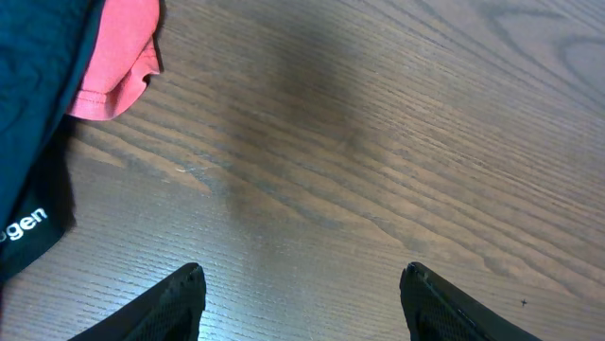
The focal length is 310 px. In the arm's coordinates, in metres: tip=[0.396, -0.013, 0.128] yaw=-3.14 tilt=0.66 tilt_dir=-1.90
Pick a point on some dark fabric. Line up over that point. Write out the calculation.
Dark fabric: pixel (49, 28)
Going straight down, the gripper lands at: (257, 245)
Offset right in the image ≈ -0.126 m
Offset up in the image ≈ 0.122 m
Image right, in the arm's axes = (cos(yaw), sin(yaw)) = (cos(-3.14), sin(-3.14)) = (-1.000, -0.002)
Image up, in the arm's axes = (-sin(yaw), cos(yaw)) = (0.002, -1.000)
Move = offset right × image right + offset up × image up = -0.126 × (-1.000, -0.002) + 0.122 × (0.002, -1.000) = (0.126, -0.122) m
Goal = tip + move = (0.396, -0.013) + (0.126, -0.122) = (0.522, -0.135) m
Length of the move = √(0.126² + (-0.122)²) = 0.175 m
Lined up already (within 0.02 m)? 0.175 ≥ 0.02, so no
